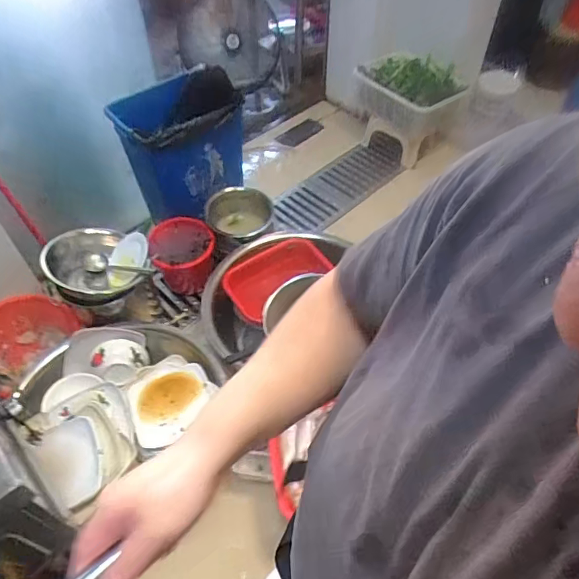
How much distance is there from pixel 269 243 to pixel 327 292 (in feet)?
4.447

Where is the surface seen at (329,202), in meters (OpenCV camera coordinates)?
(0.175, -0.381, 2.077)

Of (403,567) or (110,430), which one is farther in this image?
(110,430)

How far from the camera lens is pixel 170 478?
0.366 meters

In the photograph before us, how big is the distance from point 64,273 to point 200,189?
56.0 cm

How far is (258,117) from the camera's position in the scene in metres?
2.392

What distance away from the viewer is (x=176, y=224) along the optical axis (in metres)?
1.734

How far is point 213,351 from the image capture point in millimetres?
1452

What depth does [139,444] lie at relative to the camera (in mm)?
1284

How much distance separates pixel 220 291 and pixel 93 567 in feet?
4.135

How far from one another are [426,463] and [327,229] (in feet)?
6.379

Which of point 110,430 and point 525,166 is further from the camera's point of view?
point 110,430

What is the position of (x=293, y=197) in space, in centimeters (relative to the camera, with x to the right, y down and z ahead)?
(1.6, -39.4, 203.7)

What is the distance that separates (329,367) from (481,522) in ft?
0.685

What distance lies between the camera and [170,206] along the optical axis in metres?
1.777

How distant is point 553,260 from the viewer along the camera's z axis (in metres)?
0.230

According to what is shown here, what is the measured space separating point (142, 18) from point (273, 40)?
97.8 centimetres

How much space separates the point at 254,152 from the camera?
2369mm

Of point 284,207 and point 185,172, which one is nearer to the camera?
point 185,172

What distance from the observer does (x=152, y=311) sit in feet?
5.733

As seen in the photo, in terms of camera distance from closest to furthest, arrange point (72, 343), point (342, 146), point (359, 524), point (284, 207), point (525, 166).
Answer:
point (525, 166) → point (359, 524) → point (72, 343) → point (284, 207) → point (342, 146)

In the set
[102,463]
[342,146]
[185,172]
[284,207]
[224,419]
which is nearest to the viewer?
[224,419]

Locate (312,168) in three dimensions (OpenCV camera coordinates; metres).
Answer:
(0.133, -0.710, 2.789)
